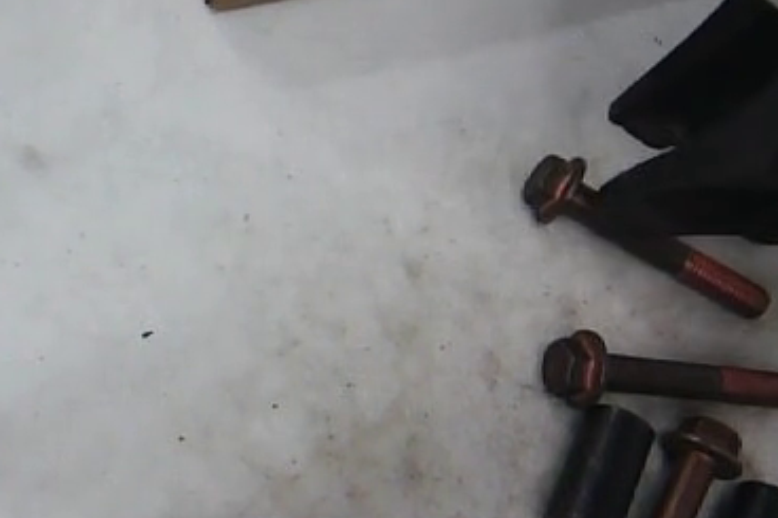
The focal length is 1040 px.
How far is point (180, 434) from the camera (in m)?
0.250
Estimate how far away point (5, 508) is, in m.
0.236
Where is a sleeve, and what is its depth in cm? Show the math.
Position in the image: (601, 481)
Endpoints: (562, 466), (633, 493)
Size in the image = sqrt((633 - 562)^2 + (493 - 466)^2) = 76 px
Physical size ≈ 1.8 cm
Depth = focal length * physical size / size in the image = 1040 * 1.8 / 76 = 24.6 cm
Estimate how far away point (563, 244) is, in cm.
29.0
